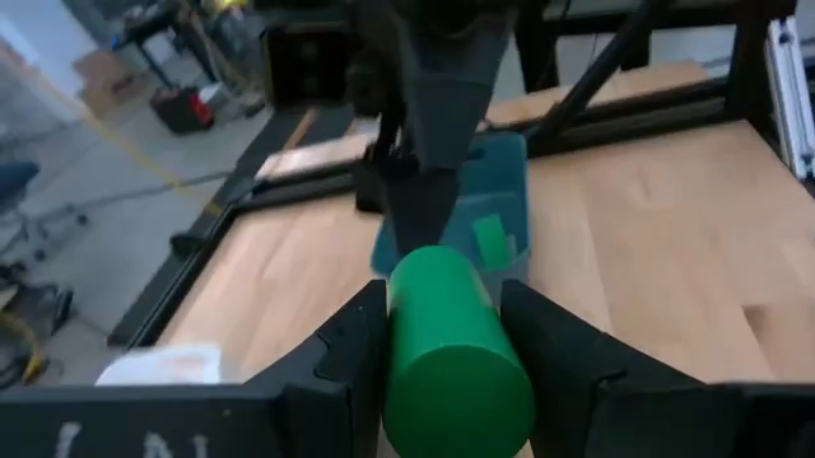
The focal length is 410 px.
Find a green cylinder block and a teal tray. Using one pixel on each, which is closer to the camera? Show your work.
Green cylinder block: pixel (453, 350), depth ~ 7.1 cm
Teal tray: pixel (511, 178), depth ~ 48.2 cm
Depths: 7.1 < 48.2
Answer: green cylinder block
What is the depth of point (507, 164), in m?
0.471
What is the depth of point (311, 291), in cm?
50.0
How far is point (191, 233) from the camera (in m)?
0.639
